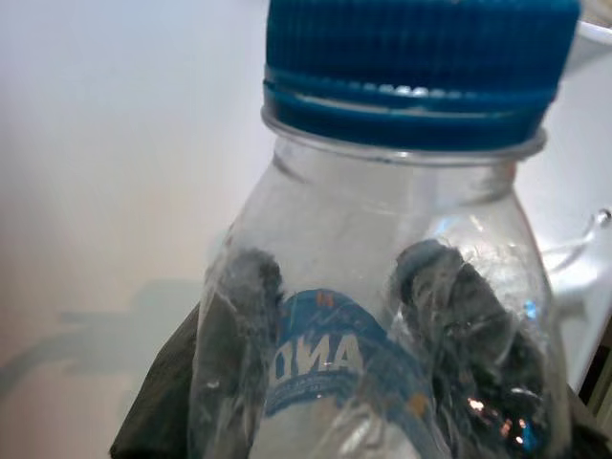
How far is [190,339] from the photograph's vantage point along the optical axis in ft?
0.24

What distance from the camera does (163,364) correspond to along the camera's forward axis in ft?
0.22

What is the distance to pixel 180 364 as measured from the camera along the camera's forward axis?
6.7cm
